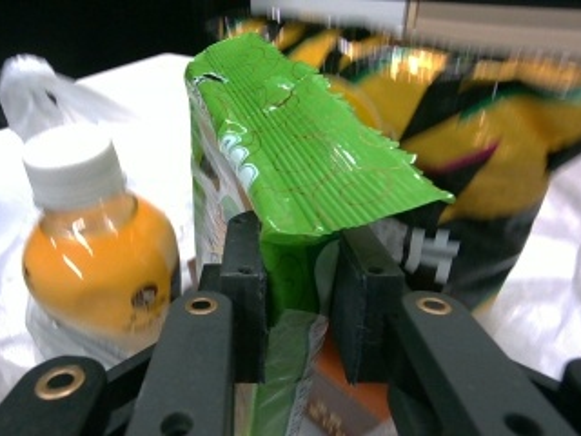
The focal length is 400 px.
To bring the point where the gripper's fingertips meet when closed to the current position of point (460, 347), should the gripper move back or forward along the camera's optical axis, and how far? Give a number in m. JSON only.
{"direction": "back", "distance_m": 0.051}

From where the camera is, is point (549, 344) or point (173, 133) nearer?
point (549, 344)

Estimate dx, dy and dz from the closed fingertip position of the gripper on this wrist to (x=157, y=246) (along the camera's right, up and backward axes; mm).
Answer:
(-52, -5, -39)

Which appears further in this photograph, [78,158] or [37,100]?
[37,100]

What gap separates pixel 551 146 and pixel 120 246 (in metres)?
0.144

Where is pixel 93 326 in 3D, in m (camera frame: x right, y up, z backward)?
(-0.075, -0.041, -0.144)

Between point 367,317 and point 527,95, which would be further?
point 527,95

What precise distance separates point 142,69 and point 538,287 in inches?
20.99

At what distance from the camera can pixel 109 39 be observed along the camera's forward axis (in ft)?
4.536

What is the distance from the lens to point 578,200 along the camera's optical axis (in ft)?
1.325

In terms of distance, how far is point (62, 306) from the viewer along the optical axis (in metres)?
0.138

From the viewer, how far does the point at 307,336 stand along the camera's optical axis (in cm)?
9.5

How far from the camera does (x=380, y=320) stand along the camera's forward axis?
0.255ft

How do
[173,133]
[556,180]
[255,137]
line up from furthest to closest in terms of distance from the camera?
[173,133] > [556,180] > [255,137]

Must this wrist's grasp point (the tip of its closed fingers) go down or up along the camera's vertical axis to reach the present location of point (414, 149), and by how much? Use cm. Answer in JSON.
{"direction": "up", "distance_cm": 3.0}

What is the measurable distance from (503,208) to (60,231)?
157 millimetres

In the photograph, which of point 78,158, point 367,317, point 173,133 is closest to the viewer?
point 367,317

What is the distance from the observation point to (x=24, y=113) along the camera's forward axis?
28.8cm

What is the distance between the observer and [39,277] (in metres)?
0.137

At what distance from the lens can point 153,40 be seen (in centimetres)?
152.6

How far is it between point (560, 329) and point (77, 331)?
0.293 metres

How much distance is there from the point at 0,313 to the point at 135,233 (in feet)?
0.708

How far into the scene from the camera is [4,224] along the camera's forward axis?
365mm

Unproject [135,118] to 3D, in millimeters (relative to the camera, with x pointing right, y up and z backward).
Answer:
(-228, 145, -562)

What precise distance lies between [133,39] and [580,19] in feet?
4.742

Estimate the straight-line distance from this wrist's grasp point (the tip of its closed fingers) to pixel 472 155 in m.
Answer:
0.068

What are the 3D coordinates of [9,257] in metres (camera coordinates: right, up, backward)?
(-0.246, -0.034, -0.325)
